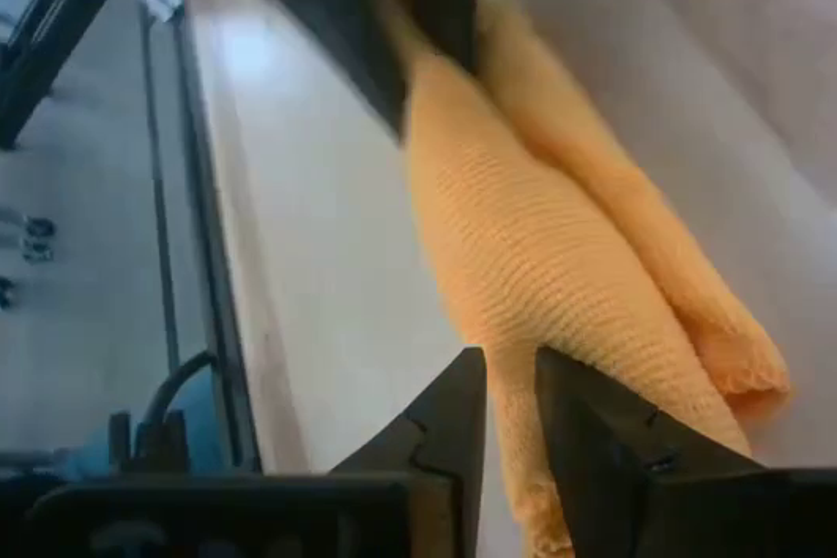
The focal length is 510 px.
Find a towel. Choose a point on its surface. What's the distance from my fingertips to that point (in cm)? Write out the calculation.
Where the fingertips would meet: at (514, 364), depth ≈ 10.9 cm
Towel: at (576, 273), depth ≈ 10.4 cm
Forward = object depth - fingertip depth = 10.4 - 10.9 = -0.5 cm
Right of the fingertips ≈ 1.2 cm
Down from the fingertips ≈ -1.9 cm
Straight-line distance = sqrt(forward^2 + right^2 + down^2) = sqrt((-0.5)^2 + 1.2^2 + (-1.9)^2) = 2.3 cm
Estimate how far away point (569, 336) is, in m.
0.101
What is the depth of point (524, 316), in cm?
10.7
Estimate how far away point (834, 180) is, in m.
0.103
